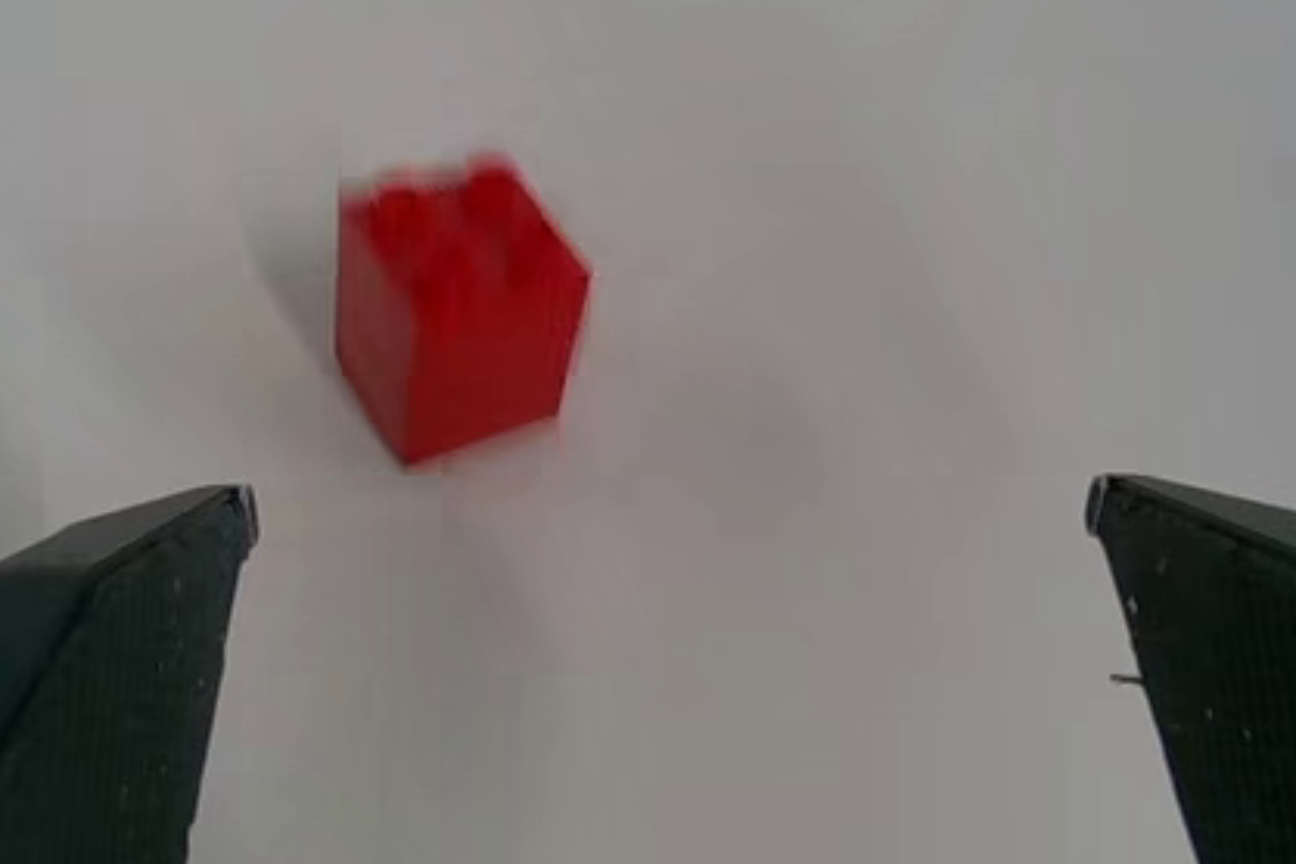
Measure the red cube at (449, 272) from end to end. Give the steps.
True span: about 4.3 cm
Opposite edges: (420, 175), (500, 436)
Span in the image = sqrt((500 - 420)^2 + (436 - 175)^2) = 273 px
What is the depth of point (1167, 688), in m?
0.092
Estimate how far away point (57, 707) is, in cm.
6.7
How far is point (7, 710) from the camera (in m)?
0.063
